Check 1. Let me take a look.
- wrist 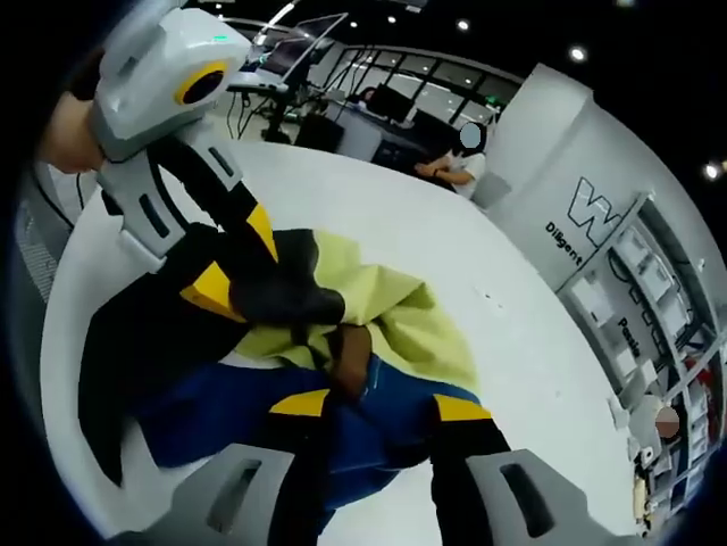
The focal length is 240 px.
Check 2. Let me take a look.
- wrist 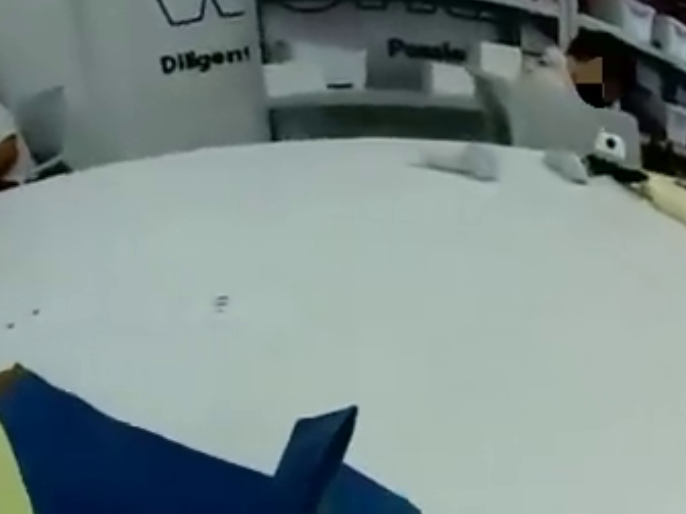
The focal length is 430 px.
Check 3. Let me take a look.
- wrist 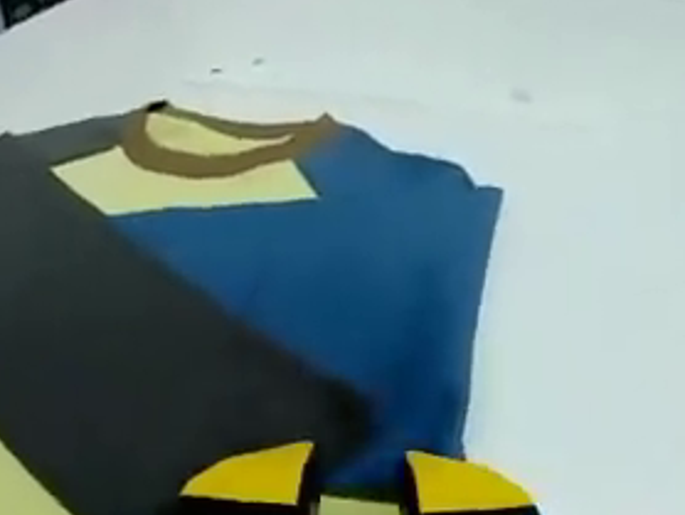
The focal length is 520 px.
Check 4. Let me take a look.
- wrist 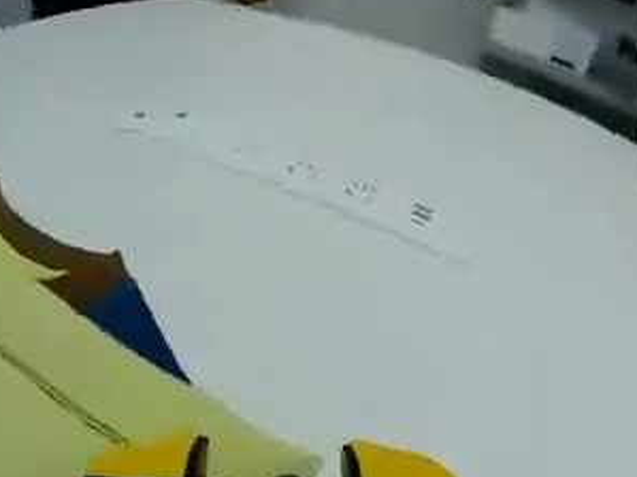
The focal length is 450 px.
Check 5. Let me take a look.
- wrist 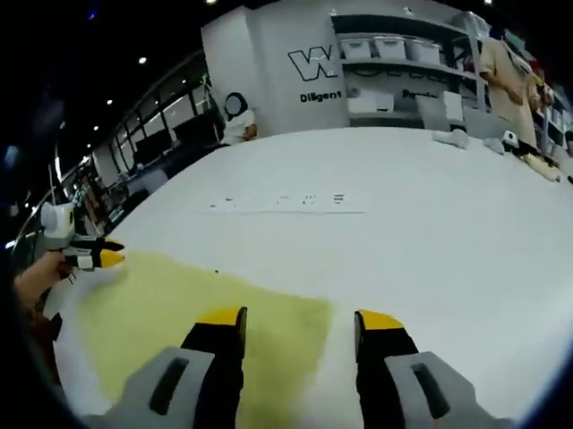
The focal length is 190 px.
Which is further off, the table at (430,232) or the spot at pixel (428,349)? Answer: Looks like the table at (430,232).
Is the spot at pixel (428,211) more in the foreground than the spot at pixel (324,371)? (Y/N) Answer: N.
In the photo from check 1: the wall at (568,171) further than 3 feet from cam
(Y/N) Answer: Y.
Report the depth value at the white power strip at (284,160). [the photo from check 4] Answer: Maybe 1.0 feet.
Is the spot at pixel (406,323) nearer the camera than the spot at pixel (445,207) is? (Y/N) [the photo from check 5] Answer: Y.
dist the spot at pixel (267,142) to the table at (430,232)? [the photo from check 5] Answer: About 2.3 feet, straight-line.
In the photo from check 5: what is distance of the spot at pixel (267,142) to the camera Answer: 2.4 feet or so.
